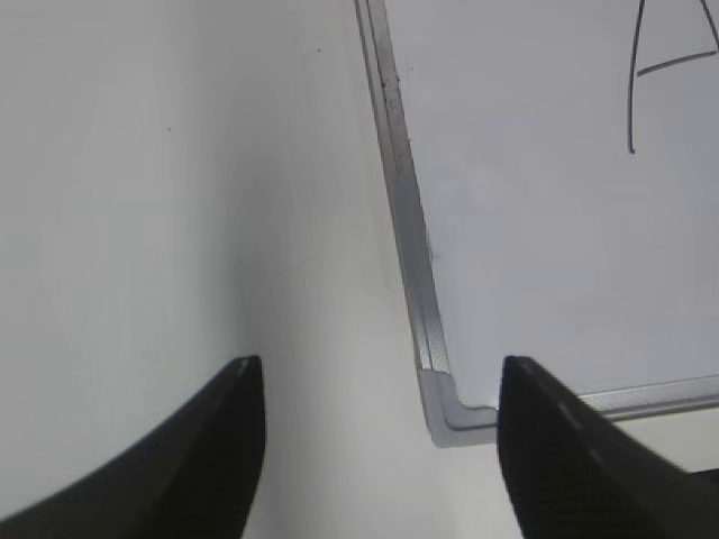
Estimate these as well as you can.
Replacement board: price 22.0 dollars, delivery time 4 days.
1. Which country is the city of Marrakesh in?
Marrakesh is in Morocco.
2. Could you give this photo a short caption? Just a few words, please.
Gripper near a framed whiteboard
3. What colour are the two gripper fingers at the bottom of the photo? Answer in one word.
Black
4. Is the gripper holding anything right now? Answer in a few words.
No, nothing
5. what is distance of the spot at (160,501) to the camera
6.9cm
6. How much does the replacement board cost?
The replacement board costs 22.0 dollars.
